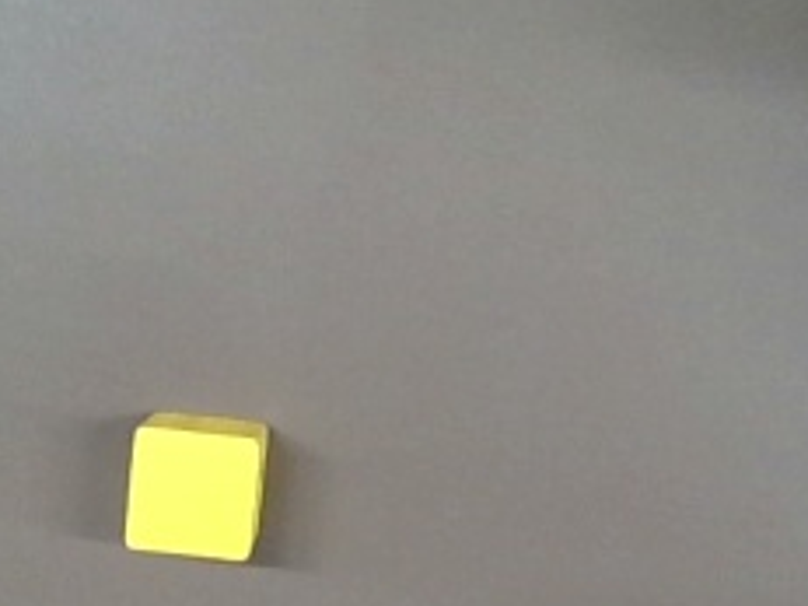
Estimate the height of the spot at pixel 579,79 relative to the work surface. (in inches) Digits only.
0.0
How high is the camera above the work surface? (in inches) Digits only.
22.4
